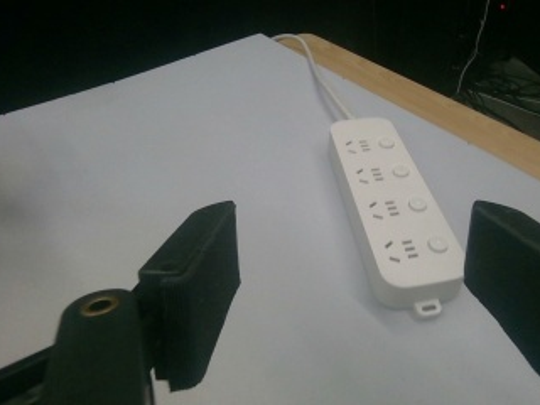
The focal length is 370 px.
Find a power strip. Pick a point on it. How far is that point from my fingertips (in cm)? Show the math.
Where the fingertips would meet: at (340, 223), depth: about 11.2 cm
Power strip: at (410, 248), depth: about 27.4 cm
Forward = object depth - fingertip depth = 27.4 - 11.2 = 16.2 cm
Right of the fingertips: about 6.5 cm
Down from the fingertips: about 2.8 cm
Total distance = sqrt(forward^2 + right^2 + down^2) = sqrt(16.2^2 + 6.5^2 + 2.8^2) = 17.7 cm
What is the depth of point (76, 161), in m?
0.384
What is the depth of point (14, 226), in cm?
32.1
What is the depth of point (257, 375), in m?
0.240
